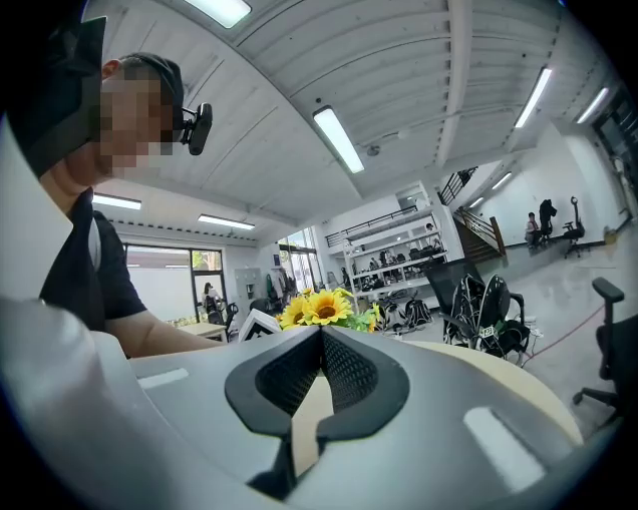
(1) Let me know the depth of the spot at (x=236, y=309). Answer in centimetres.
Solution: 212.0 cm.
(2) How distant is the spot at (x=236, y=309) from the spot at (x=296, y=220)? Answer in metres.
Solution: 2.854 m.
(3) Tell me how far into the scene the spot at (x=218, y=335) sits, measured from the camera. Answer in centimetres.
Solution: 154.5 cm.
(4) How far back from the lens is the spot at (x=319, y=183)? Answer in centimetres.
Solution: 278.6 cm.
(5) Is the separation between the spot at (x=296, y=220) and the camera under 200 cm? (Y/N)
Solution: N.
